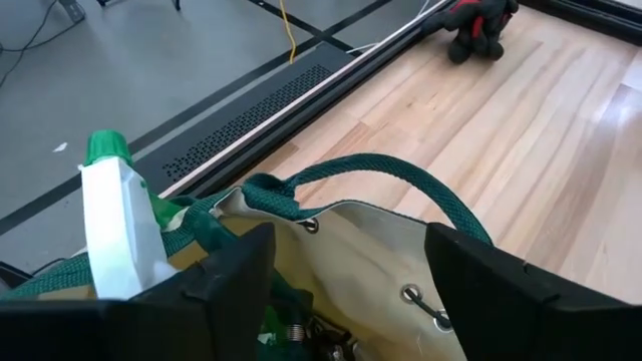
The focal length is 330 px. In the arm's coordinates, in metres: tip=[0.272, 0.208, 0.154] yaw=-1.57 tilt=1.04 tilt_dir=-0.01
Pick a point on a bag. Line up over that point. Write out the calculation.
Bag: at (371, 252)
Where the gripper would land: (342, 301)
Error right in the picture ≈ 0.012 m
Error up in the picture ≈ 0.015 m
Picture right, in the arm's axes = (cos(yaw), sin(yaw)) = (cos(-1.57), sin(-1.57)) = (0.001, -1.000)
Picture up, in the arm's axes = (-sin(yaw), cos(yaw)) = (1.000, 0.001)
Move = error right * picture right + error up * picture up = 0.012 * (0.001, -1.000) + 0.015 * (1.000, 0.001) = (0.015, -0.012) m
New position = tip + move = (0.272, 0.208) + (0.015, -0.012) = (0.287, 0.196) m
Length of the move = sqrt(0.015^2 + (-0.012)^2) = 0.019 m
Lined up before moving (within 0.02 m)? 0.019 < 0.02, so yes
